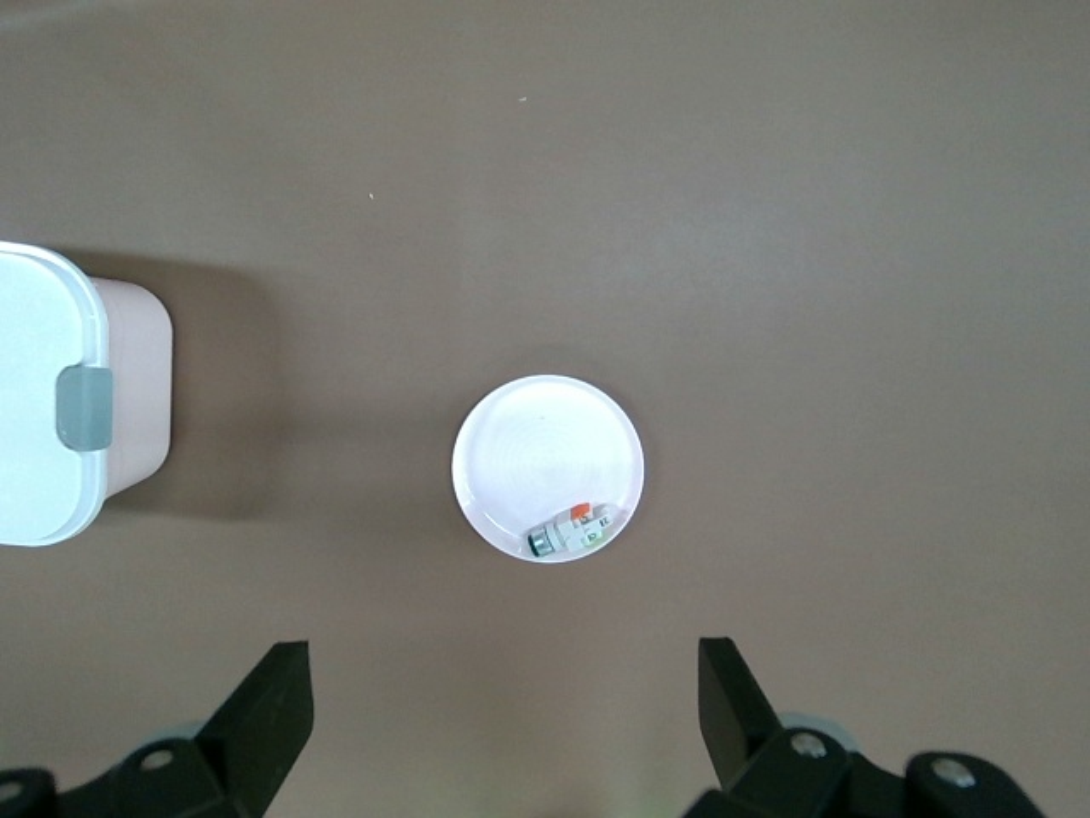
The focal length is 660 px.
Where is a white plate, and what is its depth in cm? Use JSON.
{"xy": [547, 443], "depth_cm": 64.0}
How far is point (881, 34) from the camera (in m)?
0.584
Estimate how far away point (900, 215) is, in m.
0.604
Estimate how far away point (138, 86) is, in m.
0.621
